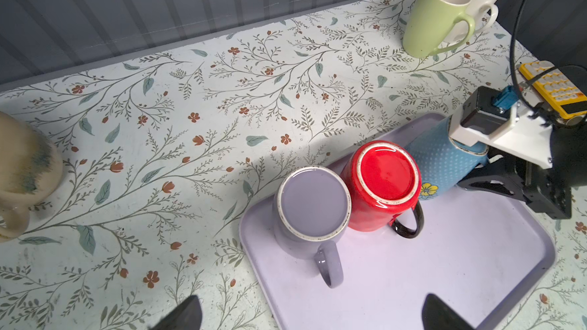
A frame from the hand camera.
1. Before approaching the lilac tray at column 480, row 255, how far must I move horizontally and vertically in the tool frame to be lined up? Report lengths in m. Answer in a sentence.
Move the gripper 0.237 metres right and 0.138 metres down.
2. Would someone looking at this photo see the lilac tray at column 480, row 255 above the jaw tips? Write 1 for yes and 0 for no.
1.
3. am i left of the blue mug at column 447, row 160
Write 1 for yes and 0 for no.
1
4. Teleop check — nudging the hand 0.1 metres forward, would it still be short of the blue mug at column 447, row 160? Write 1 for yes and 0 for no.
1
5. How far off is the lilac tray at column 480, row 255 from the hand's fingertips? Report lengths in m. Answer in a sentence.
I estimate 0.321 metres.
